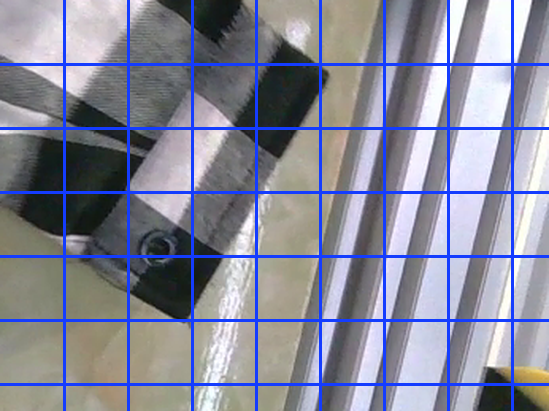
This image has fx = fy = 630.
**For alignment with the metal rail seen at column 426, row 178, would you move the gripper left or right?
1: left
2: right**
2

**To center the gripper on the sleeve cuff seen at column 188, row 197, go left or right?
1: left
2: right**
1

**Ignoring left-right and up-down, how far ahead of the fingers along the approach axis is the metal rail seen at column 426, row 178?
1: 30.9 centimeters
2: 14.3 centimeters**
2

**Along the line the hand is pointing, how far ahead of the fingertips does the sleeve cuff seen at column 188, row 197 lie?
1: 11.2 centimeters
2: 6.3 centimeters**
1

